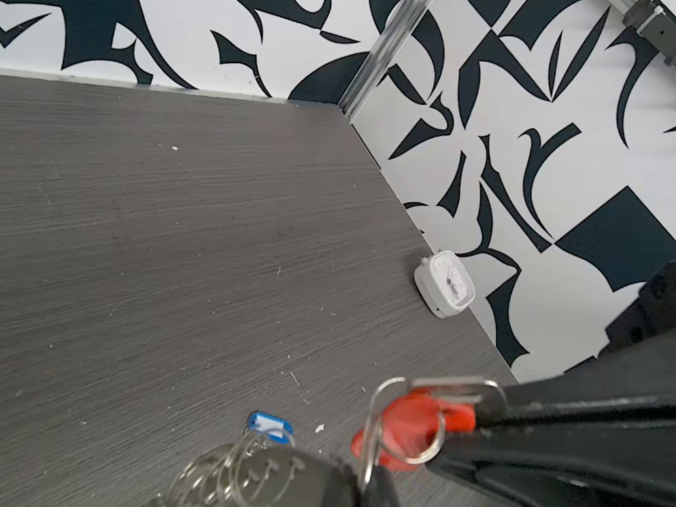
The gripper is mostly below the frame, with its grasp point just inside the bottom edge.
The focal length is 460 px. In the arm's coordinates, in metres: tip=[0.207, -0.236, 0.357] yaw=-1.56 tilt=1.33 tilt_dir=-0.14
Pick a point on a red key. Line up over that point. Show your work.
Red key: pixel (407, 429)
Spot straight below the gripper: below the picture
Offset right in the picture ≈ 0.019 m
Offset up in the picture ≈ 0.020 m
Picture right, in the arm's axes = (cos(yaw), sin(yaw)) = (cos(-1.56), sin(-1.56)) = (0.011, -1.000)
Picture up, in the arm's axes = (-sin(yaw), cos(yaw)) = (1.000, 0.011)
Move = offset right × picture right + offset up × picture up = 0.019 × (0.011, -1.000) + 0.020 × (1.000, 0.011) = (0.020, -0.019) m
New position = tip + move = (0.207, -0.236) + (0.020, -0.019) = (0.227, -0.255) m
Distance to move = √(0.020² + (-0.019)²) = 0.028 m
Lined up already (within 0.02 m)? 0.028 ≥ 0.02, so no
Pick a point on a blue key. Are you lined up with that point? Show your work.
Blue key: pixel (268, 424)
Spot straight below the gripper: below the picture
Offset right in the picture ≈ 0.110 m
Offset up in the picture ≈ 0.181 m
Picture right, in the arm's axes = (cos(yaw), sin(yaw)) = (cos(-1.56), sin(-1.56)) = (0.011, -1.000)
Picture up, in the arm's axes = (-sin(yaw), cos(yaw)) = (1.000, 0.011)
Move = offset right × picture right + offset up × picture up = 0.110 × (0.011, -1.000) + 0.181 × (1.000, 0.011) = (0.182, -0.108) m
New position = tip + move = (0.207, -0.236) + (0.182, -0.108) = (0.389, -0.344) m
Distance to move = √(0.182² + (-0.108)²) = 0.212 m
Lined up (within 0.02 m)? 0.212 ≥ 0.02, so no
